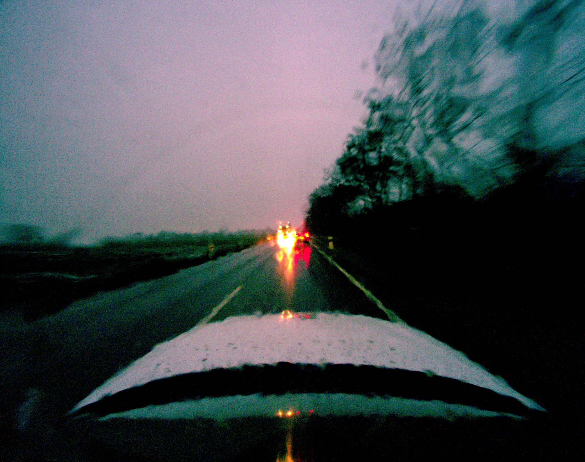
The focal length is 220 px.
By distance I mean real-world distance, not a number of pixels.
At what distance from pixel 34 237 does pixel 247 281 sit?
7.63 metres

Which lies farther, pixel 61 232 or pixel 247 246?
pixel 247 246

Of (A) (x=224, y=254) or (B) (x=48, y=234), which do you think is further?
(A) (x=224, y=254)

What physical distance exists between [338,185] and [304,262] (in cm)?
870

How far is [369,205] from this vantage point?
27805 mm

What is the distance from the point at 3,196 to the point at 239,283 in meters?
8.13

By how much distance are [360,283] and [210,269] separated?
1155 centimetres

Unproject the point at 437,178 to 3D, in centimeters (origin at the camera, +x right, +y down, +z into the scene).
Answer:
(848, -304, 1314)

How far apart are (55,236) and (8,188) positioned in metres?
1.87

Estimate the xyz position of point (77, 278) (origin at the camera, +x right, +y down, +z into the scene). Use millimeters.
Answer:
(-15969, 3472, 15959)

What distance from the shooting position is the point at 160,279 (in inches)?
315

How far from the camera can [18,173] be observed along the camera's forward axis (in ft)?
23.3

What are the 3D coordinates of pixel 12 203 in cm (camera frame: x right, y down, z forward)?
(-925, -86, 711)

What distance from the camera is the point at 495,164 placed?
1327 cm

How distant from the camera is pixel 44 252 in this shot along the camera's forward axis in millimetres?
7603

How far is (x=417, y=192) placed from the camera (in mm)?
12772

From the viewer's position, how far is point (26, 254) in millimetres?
7298

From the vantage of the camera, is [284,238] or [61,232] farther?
[284,238]

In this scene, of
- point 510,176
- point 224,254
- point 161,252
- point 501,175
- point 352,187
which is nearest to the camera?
point 510,176

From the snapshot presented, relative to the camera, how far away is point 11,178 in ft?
23.2

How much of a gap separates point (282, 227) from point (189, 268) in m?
46.8

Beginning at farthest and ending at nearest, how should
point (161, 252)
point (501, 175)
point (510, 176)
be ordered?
point (161, 252) > point (501, 175) > point (510, 176)

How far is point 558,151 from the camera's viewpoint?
390 inches
